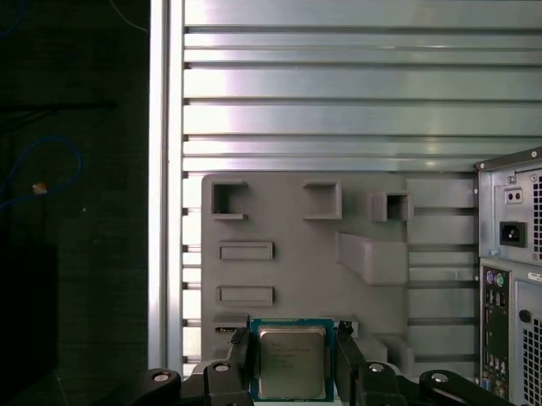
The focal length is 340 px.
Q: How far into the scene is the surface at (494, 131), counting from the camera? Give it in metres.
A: About 0.374 m.
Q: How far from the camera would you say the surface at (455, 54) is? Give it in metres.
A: It's roughly 0.377 m from the lens.
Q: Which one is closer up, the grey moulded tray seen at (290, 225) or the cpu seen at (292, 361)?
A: Closer: the cpu
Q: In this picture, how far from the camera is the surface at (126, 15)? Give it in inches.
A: It's roughly 49.2 in from the lens.
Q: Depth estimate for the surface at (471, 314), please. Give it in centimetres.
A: Maybe 36.8 cm.
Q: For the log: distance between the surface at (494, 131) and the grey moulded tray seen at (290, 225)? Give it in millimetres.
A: 248 mm
